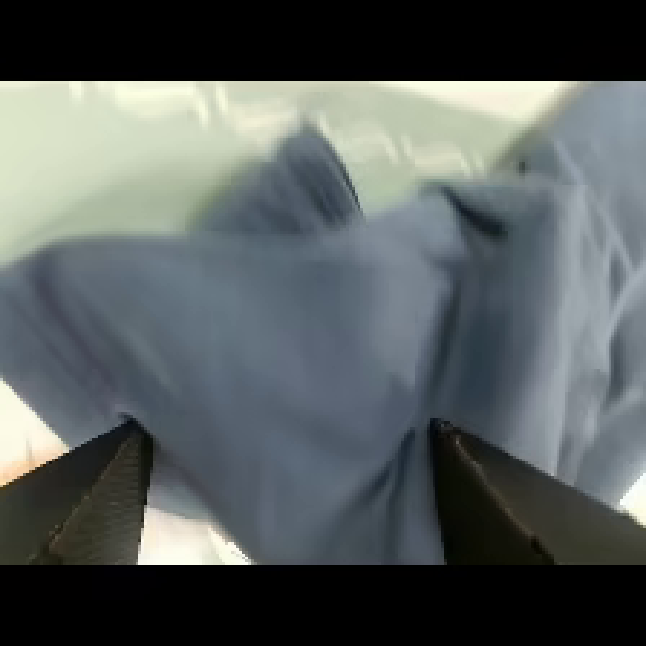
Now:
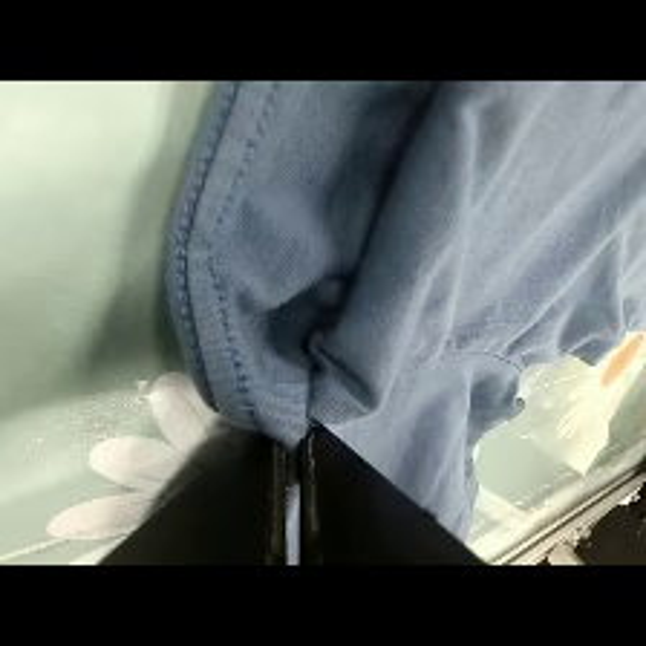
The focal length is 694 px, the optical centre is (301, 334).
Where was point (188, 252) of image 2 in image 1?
out of view
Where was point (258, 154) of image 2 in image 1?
out of view
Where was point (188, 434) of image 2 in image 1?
out of view
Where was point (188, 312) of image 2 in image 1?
out of view
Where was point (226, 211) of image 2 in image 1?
out of view
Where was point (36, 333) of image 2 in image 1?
out of view
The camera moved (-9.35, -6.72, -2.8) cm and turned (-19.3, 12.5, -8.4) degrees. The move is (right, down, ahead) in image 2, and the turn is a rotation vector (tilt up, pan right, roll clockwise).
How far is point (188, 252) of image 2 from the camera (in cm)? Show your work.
In image 1: out of view, so can't triangulate
Depth by eye: about 13.9 cm
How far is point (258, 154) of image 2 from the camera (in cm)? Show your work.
In image 1: out of view, so can't triangulate
Depth by eye: about 13.8 cm
